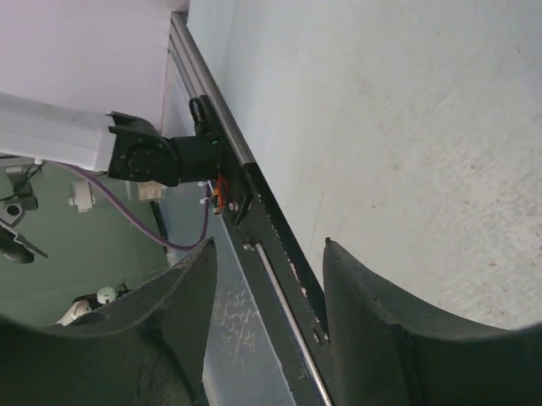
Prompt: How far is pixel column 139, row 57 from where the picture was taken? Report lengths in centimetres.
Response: Approx. 68.9 centimetres.

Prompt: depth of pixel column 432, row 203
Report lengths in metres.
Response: Approx. 0.221 metres.

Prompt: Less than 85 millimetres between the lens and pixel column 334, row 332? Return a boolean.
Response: False

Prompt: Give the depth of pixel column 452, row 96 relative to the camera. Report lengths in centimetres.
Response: Approx. 20.0 centimetres.

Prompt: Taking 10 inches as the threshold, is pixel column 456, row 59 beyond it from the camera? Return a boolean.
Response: False

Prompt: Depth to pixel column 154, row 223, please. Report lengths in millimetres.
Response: Approx. 976 millimetres.

